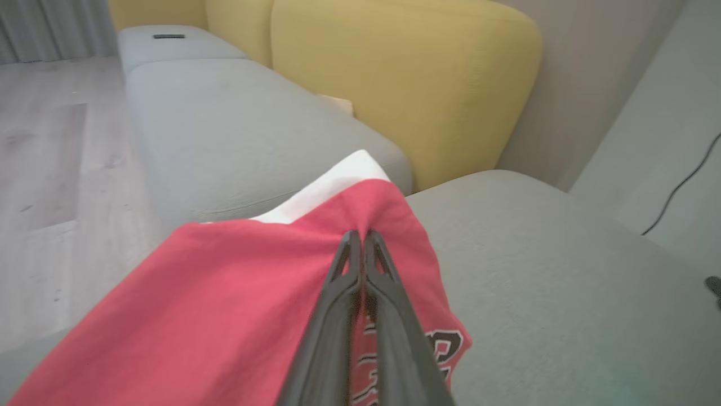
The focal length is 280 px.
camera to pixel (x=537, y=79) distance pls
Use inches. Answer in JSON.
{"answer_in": 29.2}
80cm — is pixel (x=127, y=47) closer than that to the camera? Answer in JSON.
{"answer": false}
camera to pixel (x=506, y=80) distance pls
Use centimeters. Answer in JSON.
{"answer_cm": 64.0}
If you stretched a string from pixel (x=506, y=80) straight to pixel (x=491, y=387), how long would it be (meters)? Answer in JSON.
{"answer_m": 0.658}
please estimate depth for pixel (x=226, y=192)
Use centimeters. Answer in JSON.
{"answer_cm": 48.8}
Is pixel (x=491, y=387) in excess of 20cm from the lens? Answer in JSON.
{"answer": true}
